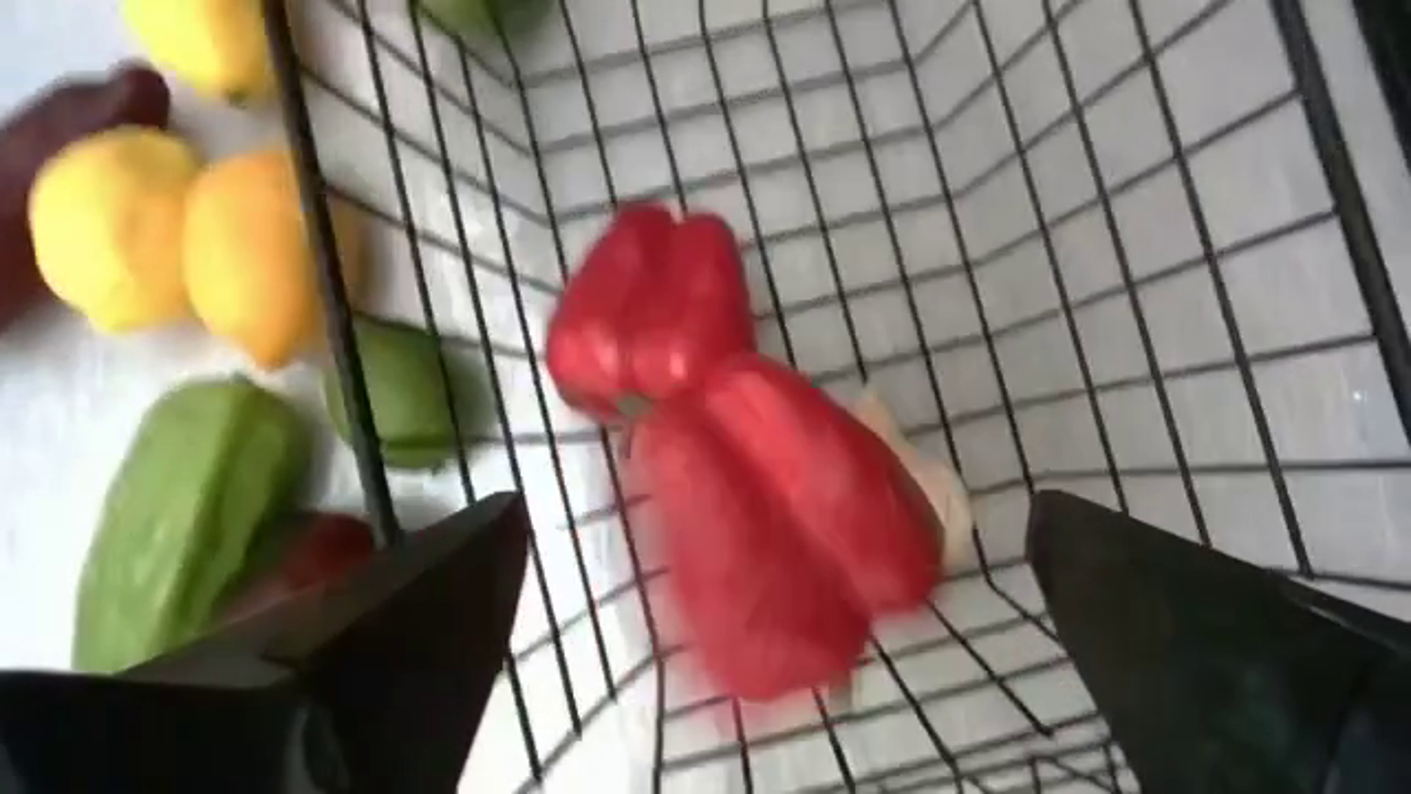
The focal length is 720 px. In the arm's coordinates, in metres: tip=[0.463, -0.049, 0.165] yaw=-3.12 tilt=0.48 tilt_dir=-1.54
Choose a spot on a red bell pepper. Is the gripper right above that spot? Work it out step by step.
Red bell pepper: at (653, 320)
Where the gripper would land: (760, 519)
Offset right in the picture ≈ -0.026 m
Offset up in the picture ≈ 0.051 m
Picture right, in the arm's axes = (cos(yaw), sin(yaw)) = (cos(-3.12), sin(-3.12)) = (-1.000, -0.022)
Picture up, in the arm's axes = (-sin(yaw), cos(yaw)) = (0.022, -1.000)
Move = offset right * picture right + offset up * picture up = -0.026 * (-1.000, -0.022) + 0.051 * (0.022, -1.000) = (0.027, -0.050) m
Target = tip + move = (0.463, -0.049) + (0.027, -0.050) = (0.490, -0.099) m
Distance to move = sqrt(0.027^2 + (-0.050)^2) = 0.057 m
Lined up (within 0.02 m)? 0.057 >= 0.02, so no
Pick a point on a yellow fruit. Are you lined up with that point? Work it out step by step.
Yellow fruit: at (115, 179)
Where the gripper would land: (760, 519)
Offset right in the picture ≈ -0.204 m
Offset up in the picture ≈ 0.106 m
Picture right, in the arm's axes = (cos(yaw), sin(yaw)) = (cos(-3.12), sin(-3.12)) = (-1.000, -0.022)
Picture up, in the arm's axes = (-sin(yaw), cos(yaw)) = (0.022, -1.000)
Move = offset right * picture right + offset up * picture up = -0.204 * (-1.000, -0.022) + 0.106 * (0.022, -1.000) = (0.206, -0.102) m
Target = tip + move = (0.463, -0.049) + (0.206, -0.102) = (0.669, -0.151) m
Distance to move = sqrt(0.206^2 + (-0.102)^2) = 0.230 m
Lined up (within 0.02 m)? 0.230 >= 0.02, so no
